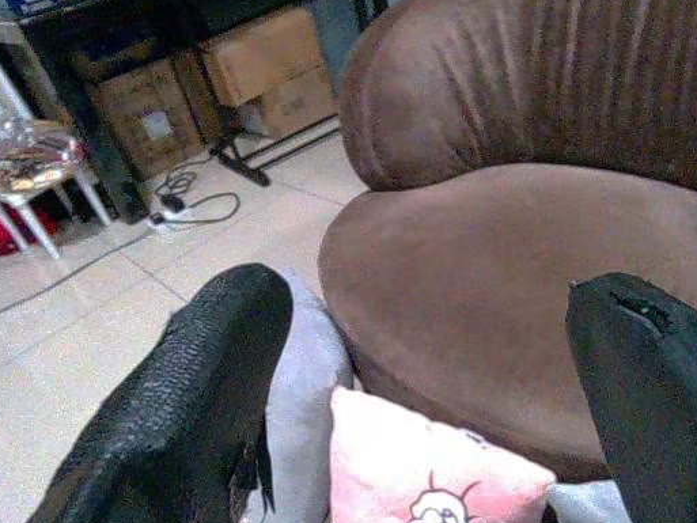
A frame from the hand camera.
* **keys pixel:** not visible
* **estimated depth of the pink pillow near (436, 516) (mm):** 590
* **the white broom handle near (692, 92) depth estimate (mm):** no white broom handle in view
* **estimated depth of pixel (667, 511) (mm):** 70
